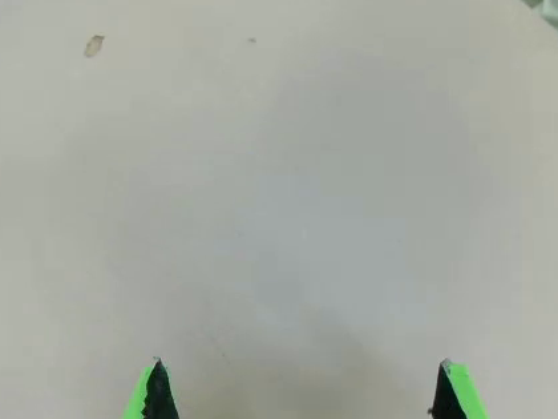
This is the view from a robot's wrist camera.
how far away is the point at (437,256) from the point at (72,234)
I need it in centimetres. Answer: 20.3
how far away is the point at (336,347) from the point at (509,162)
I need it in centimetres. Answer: 15.9
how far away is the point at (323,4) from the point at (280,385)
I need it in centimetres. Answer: 23.1
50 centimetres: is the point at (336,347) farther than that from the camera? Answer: no
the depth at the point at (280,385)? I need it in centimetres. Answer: 23.9
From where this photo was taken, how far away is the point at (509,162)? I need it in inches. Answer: 11.0
